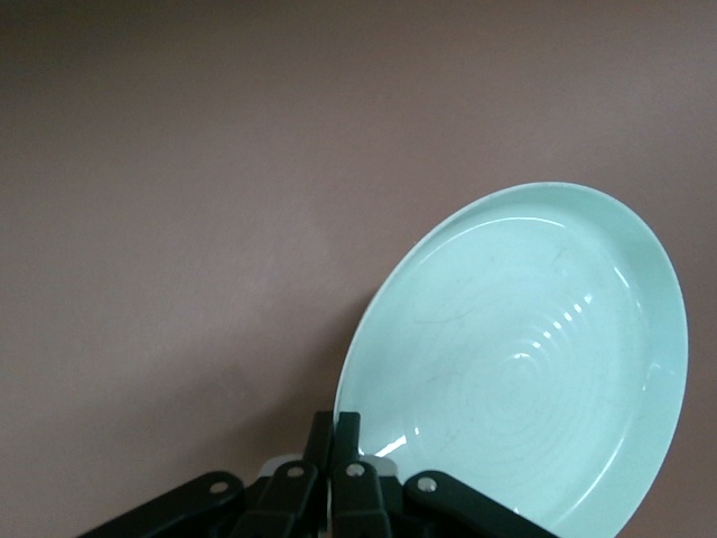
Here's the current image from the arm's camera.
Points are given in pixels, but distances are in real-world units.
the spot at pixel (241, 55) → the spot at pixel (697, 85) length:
375 mm
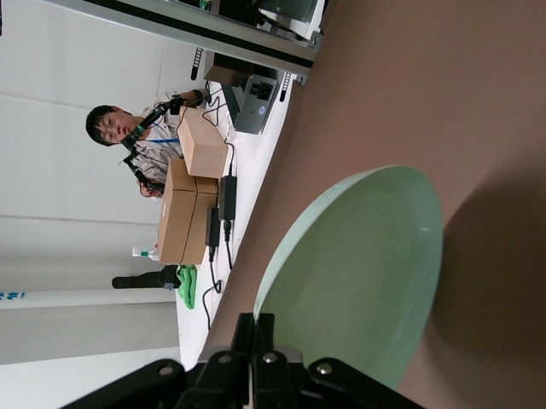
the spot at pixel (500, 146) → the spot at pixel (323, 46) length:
307 mm
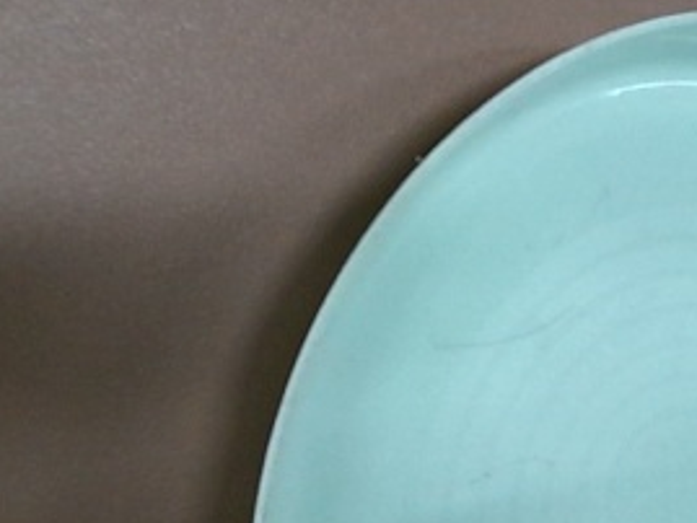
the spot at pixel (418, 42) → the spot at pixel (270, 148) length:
31 mm
